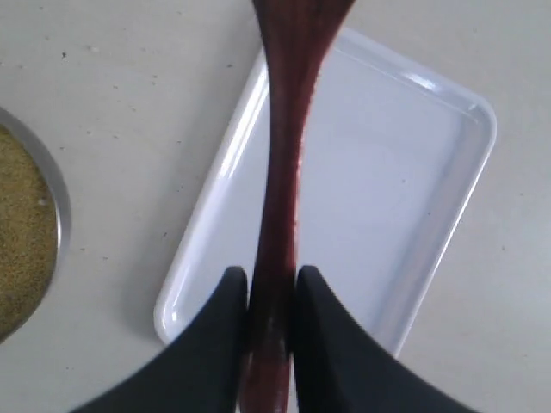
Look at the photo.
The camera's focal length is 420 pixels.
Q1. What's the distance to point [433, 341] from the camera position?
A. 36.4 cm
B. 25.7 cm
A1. A

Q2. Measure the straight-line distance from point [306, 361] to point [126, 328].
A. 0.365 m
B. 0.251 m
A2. B

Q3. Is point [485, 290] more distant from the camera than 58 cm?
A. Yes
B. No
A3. B

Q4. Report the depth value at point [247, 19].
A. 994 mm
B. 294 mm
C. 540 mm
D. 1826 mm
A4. B

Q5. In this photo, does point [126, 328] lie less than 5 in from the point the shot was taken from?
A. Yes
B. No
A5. B

